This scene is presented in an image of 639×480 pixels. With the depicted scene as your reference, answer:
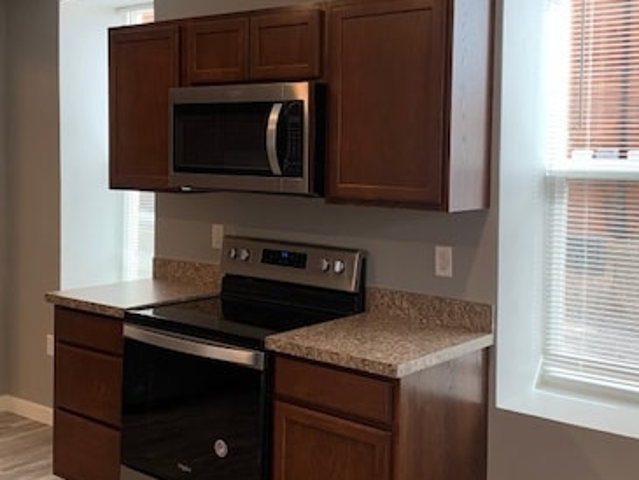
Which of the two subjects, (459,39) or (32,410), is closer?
(459,39)

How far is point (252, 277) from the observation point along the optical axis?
361cm

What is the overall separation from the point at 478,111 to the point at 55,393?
2.25 meters

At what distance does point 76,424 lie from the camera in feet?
12.1

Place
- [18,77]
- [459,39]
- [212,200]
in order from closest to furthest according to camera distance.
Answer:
1. [459,39]
2. [212,200]
3. [18,77]

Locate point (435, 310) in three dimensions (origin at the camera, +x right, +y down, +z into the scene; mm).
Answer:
(428, 261, 3171)

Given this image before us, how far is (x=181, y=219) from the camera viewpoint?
4.04 m

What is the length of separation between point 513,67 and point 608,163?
1.62ft

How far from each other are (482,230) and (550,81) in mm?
642

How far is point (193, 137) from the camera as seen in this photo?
336 centimetres

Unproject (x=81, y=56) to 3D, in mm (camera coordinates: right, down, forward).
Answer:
(-1324, -1017, 4564)

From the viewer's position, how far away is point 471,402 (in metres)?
2.97

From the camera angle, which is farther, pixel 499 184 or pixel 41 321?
pixel 41 321

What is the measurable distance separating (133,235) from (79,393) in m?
1.37

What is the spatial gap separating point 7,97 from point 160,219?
1418 millimetres

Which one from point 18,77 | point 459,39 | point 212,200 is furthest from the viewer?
point 18,77

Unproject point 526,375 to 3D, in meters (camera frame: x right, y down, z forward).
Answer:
(0.76, 0.50, 3.19)

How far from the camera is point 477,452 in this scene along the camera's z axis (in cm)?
302

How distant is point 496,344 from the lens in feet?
9.96

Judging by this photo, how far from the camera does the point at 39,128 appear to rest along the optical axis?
4.62m

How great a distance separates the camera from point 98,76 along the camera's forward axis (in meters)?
4.66

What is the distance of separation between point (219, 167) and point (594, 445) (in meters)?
1.66

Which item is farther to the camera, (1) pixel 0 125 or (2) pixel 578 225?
(1) pixel 0 125
